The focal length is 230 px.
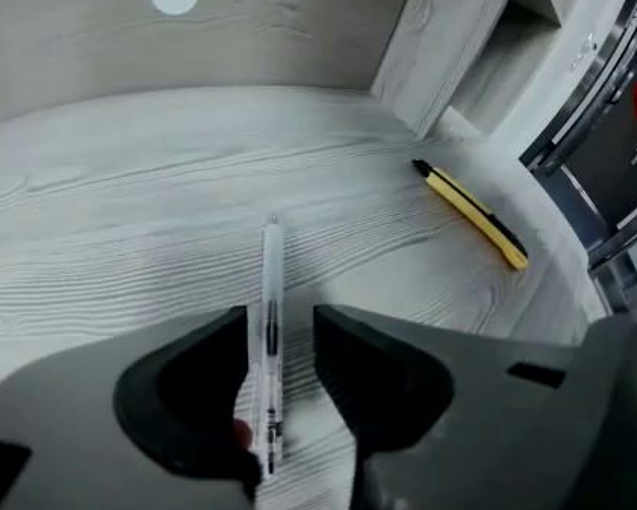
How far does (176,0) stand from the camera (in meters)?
0.103

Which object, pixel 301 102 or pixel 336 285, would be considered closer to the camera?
pixel 336 285

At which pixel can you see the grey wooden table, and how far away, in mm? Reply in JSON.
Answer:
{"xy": [87, 224], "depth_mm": 112}

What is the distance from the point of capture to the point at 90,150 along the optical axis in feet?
0.422

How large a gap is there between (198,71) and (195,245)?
218 millimetres

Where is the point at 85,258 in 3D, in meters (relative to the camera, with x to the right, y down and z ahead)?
(-0.150, 0.012, 0.106)

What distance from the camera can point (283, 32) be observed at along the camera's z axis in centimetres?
18.4

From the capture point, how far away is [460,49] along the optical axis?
0.589ft

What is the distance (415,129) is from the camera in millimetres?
284

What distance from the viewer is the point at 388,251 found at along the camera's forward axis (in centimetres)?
18.7

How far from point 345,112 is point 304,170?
136mm

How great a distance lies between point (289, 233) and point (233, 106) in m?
0.170

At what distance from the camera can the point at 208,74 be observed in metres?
0.192

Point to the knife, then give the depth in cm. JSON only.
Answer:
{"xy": [471, 212], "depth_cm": 22.1}

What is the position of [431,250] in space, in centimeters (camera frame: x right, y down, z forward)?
(10.1, -0.1, 20.2)

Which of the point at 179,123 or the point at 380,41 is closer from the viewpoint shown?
the point at 179,123

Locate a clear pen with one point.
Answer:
(273, 300)

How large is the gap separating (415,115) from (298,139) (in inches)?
7.36

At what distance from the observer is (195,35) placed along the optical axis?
0.145 meters

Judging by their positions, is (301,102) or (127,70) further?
(301,102)
